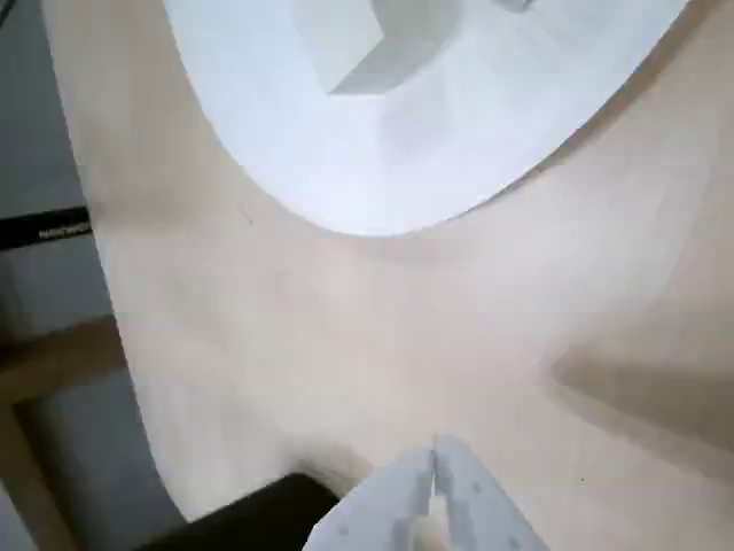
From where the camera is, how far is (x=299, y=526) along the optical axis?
0.183m

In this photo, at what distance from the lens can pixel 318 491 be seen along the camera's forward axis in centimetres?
20.1

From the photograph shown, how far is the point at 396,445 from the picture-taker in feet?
0.497
